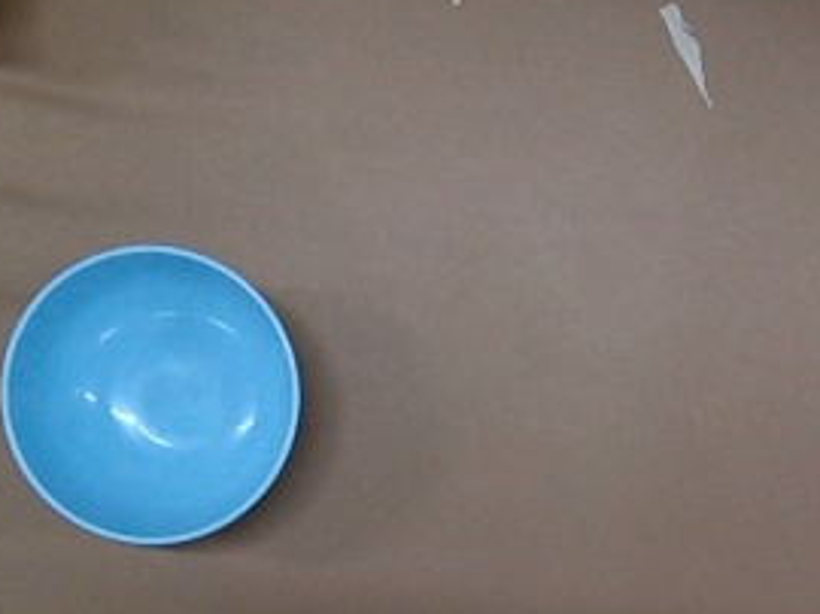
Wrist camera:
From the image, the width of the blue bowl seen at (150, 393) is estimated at 13.5 cm.
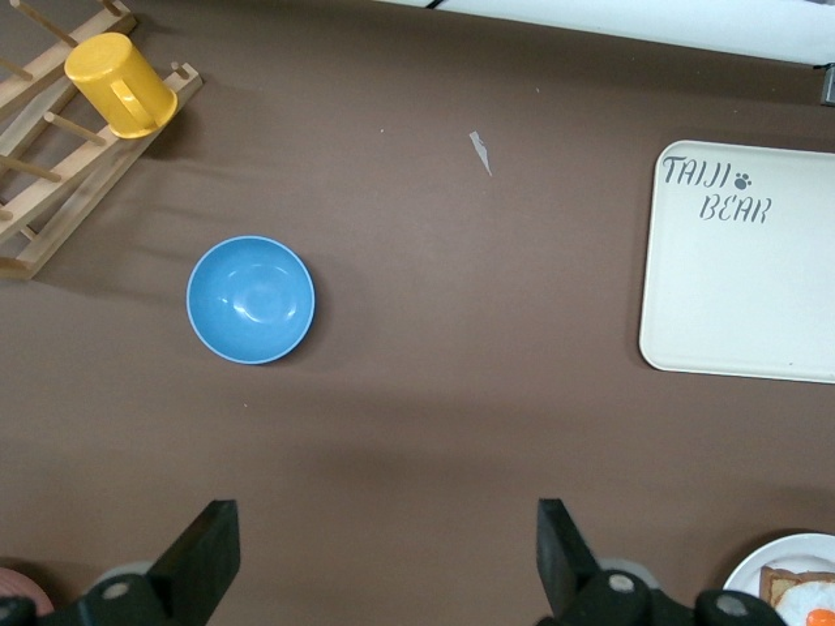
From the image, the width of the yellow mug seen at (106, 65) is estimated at 6.7 cm.
